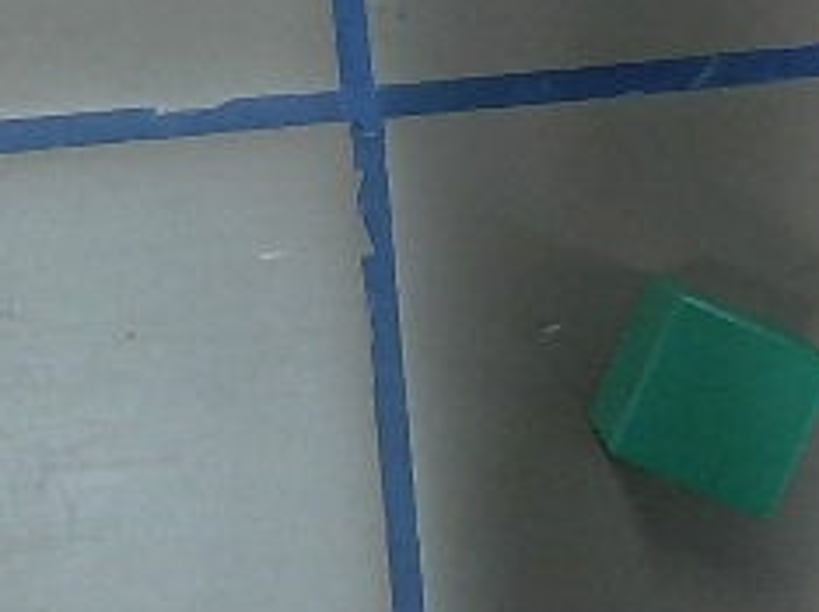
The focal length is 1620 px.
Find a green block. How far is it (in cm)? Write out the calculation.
Position in the image: (708, 403)
Opposite edges: (617, 358), (806, 442)
Size in pixels = sqrt((806 - 617)^2 + (442 - 358)^2) = 207 px
True size ≈ 5.7 cm
Distance from the camera = focal length * true size / size in pixels = 1620 * 5.7 / 207 = 44.6 cm
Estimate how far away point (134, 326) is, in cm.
50.1
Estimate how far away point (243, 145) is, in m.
0.494
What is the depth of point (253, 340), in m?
0.500
